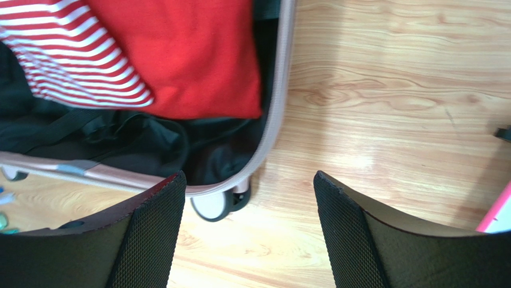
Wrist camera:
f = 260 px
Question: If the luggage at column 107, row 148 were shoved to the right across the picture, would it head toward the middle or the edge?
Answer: The middle

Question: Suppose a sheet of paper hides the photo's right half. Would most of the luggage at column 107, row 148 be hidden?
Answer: No

